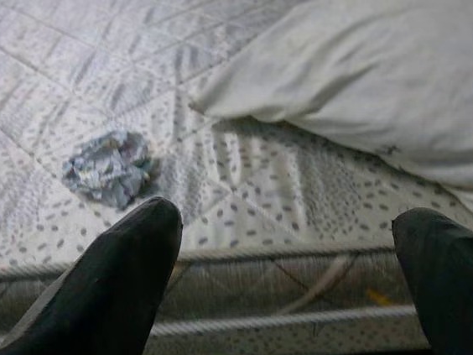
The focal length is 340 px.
the wad observed depth - 0.32m.
the wad aperture needed - 0.08m.
the pillow distance to camera - 0.29m.
